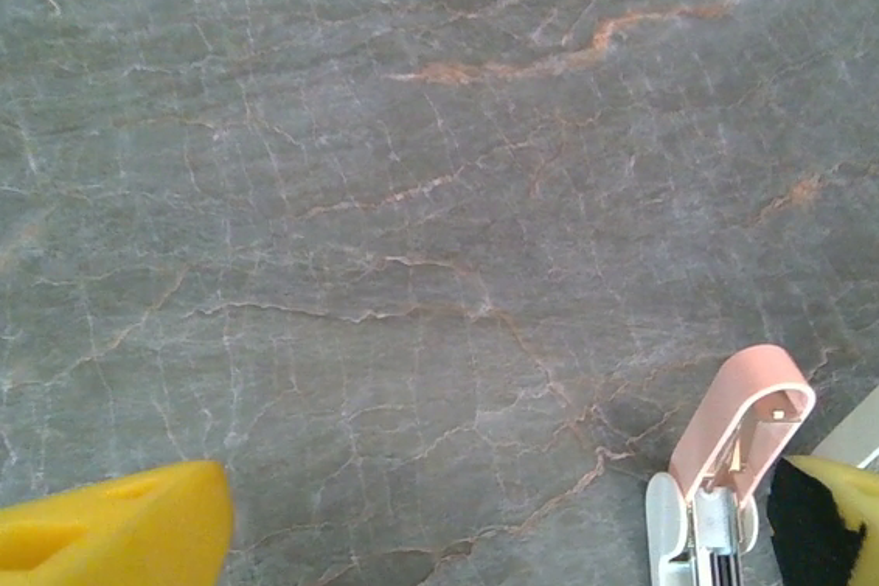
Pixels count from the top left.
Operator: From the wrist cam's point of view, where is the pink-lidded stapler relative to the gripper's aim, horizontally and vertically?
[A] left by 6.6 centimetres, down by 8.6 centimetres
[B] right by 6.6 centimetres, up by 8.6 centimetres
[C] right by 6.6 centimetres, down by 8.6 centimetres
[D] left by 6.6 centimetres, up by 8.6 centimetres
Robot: C
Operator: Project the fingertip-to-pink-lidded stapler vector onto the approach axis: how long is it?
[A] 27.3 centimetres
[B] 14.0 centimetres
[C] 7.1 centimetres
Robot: C
